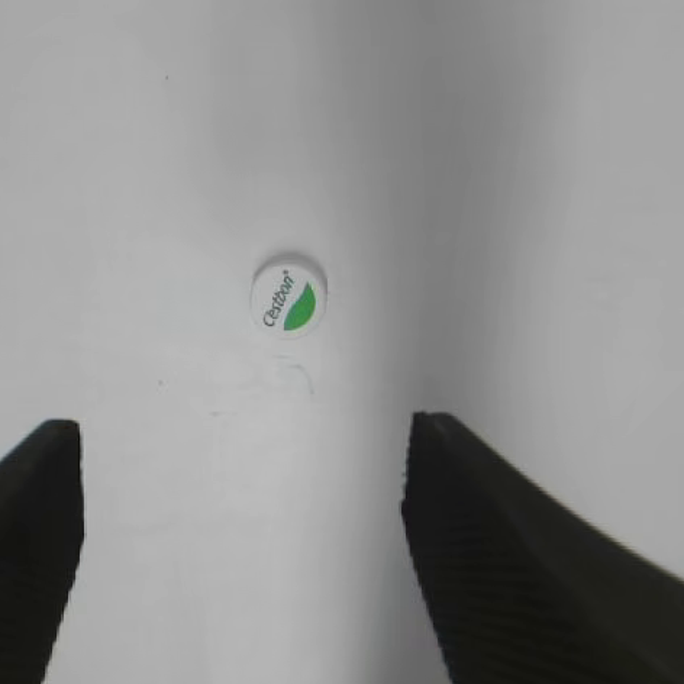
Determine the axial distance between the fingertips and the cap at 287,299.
Roughly 16.1 centimeters.
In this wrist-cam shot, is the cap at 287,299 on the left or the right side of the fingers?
Right, I think.
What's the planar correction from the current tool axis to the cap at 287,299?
It's 2.0 centimeters to the right and 3.6 centimeters down.
